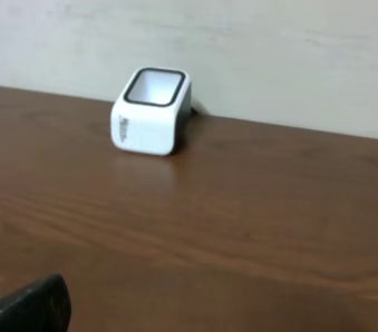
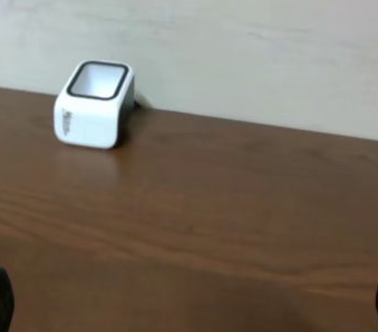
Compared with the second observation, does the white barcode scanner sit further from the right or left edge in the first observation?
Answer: left
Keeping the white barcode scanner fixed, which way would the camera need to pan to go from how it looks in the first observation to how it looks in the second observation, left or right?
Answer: right
